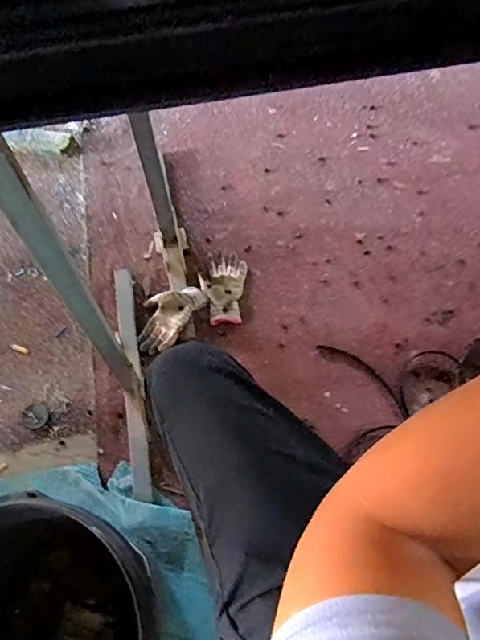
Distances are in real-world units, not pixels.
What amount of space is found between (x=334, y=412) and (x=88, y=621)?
0.689m

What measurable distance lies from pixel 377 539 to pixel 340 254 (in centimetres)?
115.7

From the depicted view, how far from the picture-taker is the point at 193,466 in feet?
1.677

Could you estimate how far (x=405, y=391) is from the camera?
113.9 centimetres

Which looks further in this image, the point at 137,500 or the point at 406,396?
the point at 406,396

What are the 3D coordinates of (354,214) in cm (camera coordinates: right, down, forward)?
(31.3, -27.9, 140.4)

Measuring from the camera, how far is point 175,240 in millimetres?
1272

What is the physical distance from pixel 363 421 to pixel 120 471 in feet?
1.855

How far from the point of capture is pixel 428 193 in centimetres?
143.0

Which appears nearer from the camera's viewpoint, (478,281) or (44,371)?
(44,371)

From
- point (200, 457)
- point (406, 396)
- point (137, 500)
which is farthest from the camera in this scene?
point (406, 396)

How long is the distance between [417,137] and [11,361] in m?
1.306

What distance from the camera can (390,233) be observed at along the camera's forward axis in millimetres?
1353

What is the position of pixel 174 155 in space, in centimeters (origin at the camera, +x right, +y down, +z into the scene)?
(-19.3, -46.8, 149.3)

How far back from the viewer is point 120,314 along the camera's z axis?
120.5cm

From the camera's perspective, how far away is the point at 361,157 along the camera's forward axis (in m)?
1.501

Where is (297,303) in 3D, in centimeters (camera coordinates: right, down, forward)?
(14.2, -3.4, 124.4)

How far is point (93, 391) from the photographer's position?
113.9 centimetres

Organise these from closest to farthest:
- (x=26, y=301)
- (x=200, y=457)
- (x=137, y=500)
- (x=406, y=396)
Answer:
(x=200, y=457)
(x=137, y=500)
(x=406, y=396)
(x=26, y=301)

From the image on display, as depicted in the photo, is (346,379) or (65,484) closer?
(65,484)

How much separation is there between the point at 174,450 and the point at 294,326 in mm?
723

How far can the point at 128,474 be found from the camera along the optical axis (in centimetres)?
103.1

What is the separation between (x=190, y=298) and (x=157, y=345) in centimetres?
14.1
